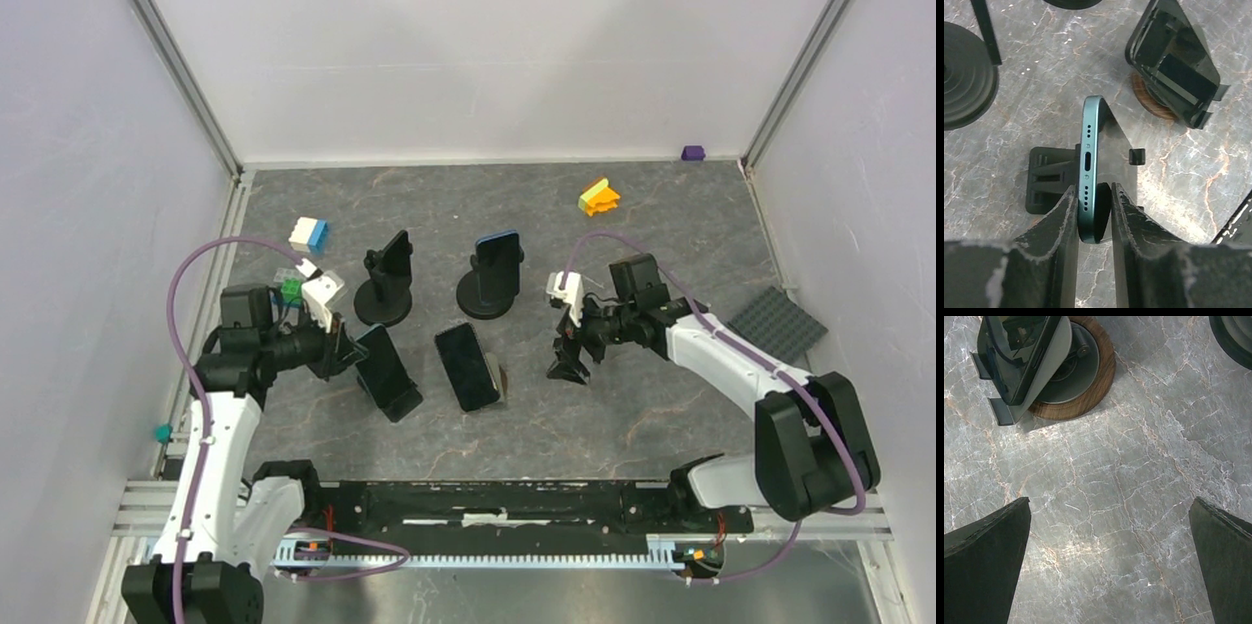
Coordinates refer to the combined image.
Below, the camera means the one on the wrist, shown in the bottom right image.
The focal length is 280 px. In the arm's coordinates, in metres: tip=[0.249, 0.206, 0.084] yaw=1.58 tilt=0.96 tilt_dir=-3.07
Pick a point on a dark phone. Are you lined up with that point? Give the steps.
Dark phone: pixel (1024, 351)
Where the gripper would land if lowered straight down: (1119, 498)
Offset right in the picture: about -0.059 m
Offset up in the picture: about 0.098 m
Picture right, in the arm's axes = (cos(yaw), sin(yaw)) = (cos(1.58), sin(1.58)) = (-0.009, 1.000)
Picture up, in the arm's axes = (-sin(yaw), cos(yaw)) = (-1.000, -0.009)
Move = offset right * picture right + offset up * picture up = -0.059 * (-0.009, 1.000) + 0.098 * (-1.000, -0.009) = (-0.097, -0.060) m
New position = tip + move = (0.249, 0.206) + (-0.097, -0.060) = (0.152, 0.146) m
Distance to move = sqrt((-0.097)^2 + (-0.060)^2) = 0.114 m
Lined up (within 0.02 m)? 0.114 >= 0.02, so no
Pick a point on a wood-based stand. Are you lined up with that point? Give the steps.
Wood-based stand: pixel (1094, 385)
Where the gripper would land if lowered straight down: (1119, 498)
Offset right in the picture: about -0.019 m
Offset up in the picture: about 0.090 m
Picture right, in the arm's axes = (cos(yaw), sin(yaw)) = (cos(1.58), sin(1.58)) = (-0.009, 1.000)
Picture up, in the arm's axes = (-sin(yaw), cos(yaw)) = (-1.000, -0.009)
Move = offset right * picture right + offset up * picture up = -0.019 * (-0.009, 1.000) + 0.090 * (-1.000, -0.009) = (-0.090, -0.020) m
New position = tip + move = (0.249, 0.206) + (-0.090, -0.020) = (0.159, 0.186) m
Distance to move = sqrt((-0.090)^2 + (-0.020)^2) = 0.092 m
Lined up (within 0.02 m)? 0.092 >= 0.02, so no
